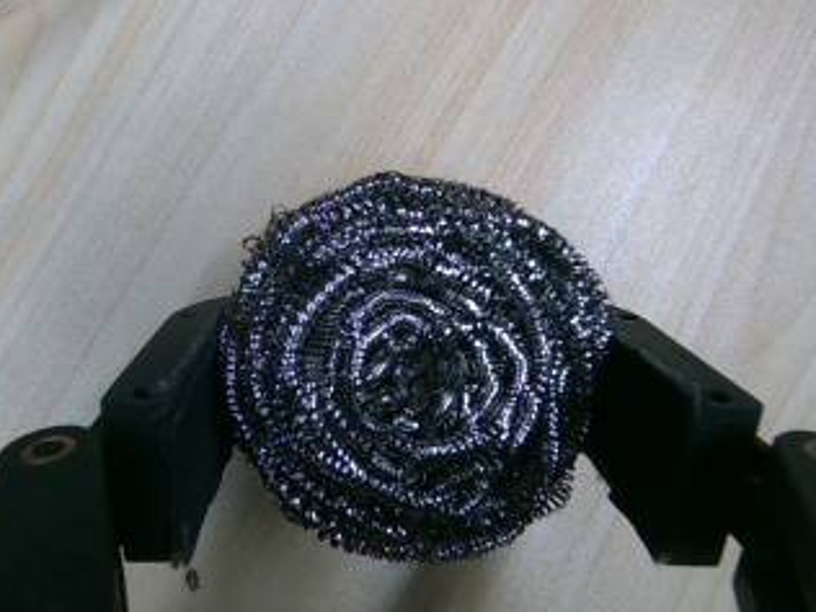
- How much is the width of the round steel-wool scourer seen at <417, 318>? Answer in a sentence.
- The round steel-wool scourer seen at <417, 318> is roughly 5.4 cm across.
- distance camera the round steel-wool scourer seen at <417, 318>
Answer in a sentence.
- The camera's distance to the round steel-wool scourer seen at <417, 318> comes out to 7.7 cm.
